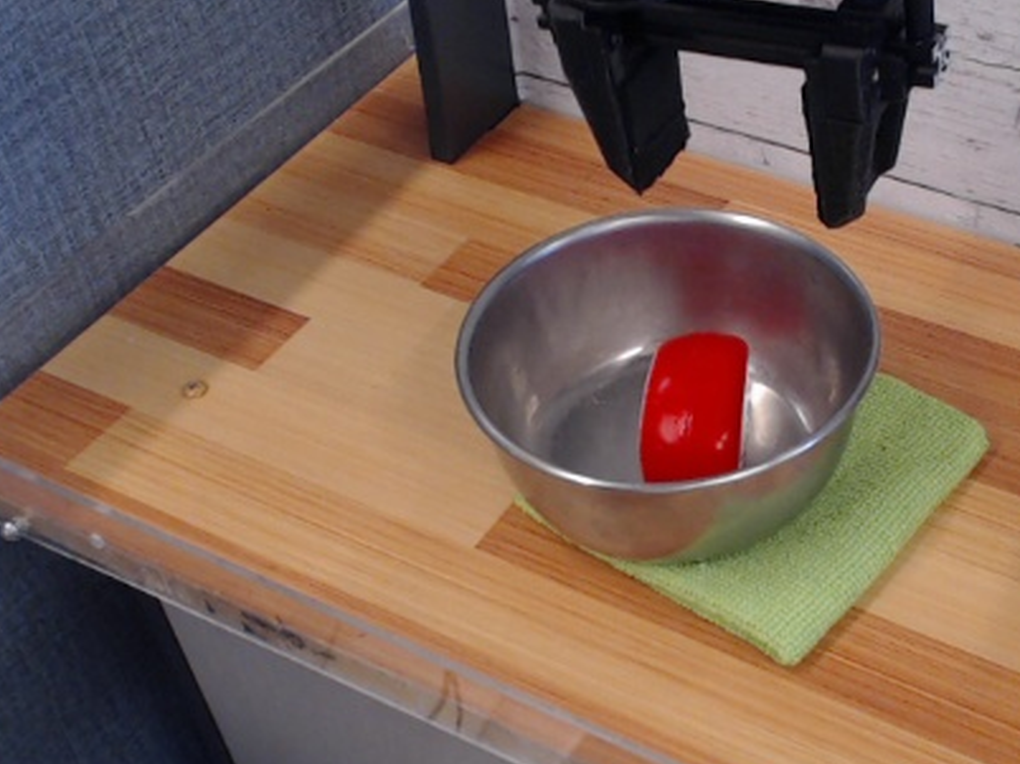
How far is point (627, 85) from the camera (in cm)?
36.6
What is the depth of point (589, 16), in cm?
35.1
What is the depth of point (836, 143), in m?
0.341
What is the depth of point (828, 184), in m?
0.352
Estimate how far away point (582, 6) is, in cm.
34.9
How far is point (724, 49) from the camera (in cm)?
34.9
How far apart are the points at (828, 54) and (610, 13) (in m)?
0.057
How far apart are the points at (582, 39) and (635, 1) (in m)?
0.015
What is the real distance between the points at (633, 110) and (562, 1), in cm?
3.2
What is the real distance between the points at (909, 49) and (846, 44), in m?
0.014
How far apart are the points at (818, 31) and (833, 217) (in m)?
0.045
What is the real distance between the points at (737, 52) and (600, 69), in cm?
3.3
